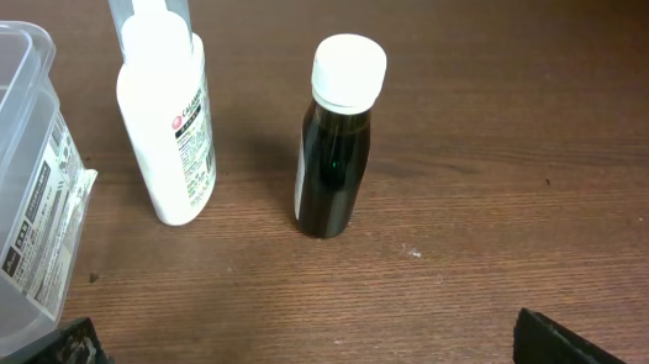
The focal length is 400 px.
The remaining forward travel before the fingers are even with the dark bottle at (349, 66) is 98 millimetres.
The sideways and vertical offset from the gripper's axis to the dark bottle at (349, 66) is 24 millimetres right and 51 millimetres up.
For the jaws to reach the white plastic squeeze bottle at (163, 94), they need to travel 54 millimetres left, 39 millimetres up and 98 millimetres forward.
